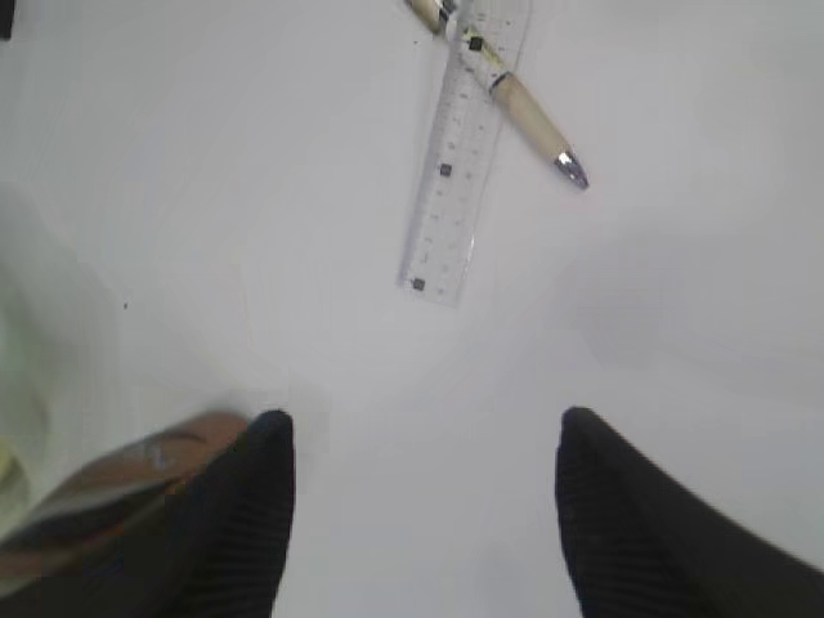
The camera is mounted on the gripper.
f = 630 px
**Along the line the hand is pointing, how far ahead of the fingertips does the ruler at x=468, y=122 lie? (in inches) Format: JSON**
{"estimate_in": 6.8}

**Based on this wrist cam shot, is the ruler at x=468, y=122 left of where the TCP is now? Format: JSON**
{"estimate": false}

